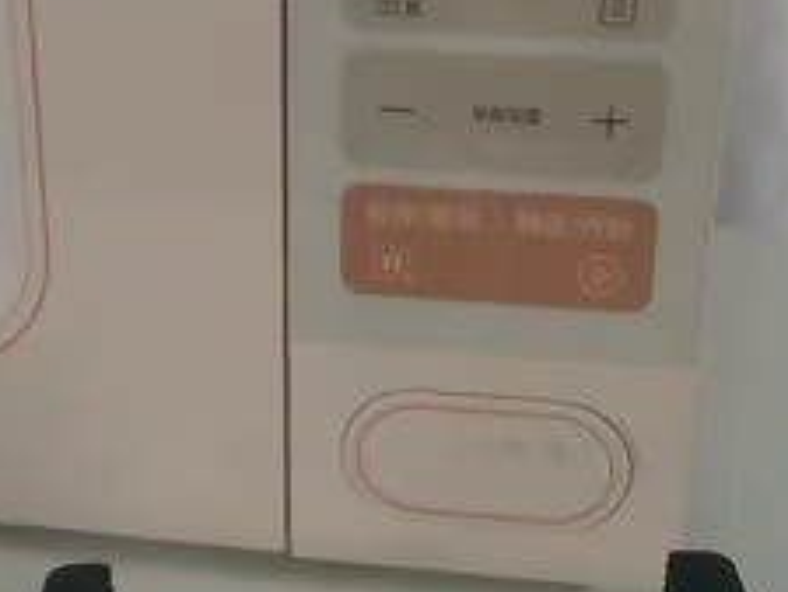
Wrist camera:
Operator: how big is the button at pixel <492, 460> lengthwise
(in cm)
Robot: 5.7 cm
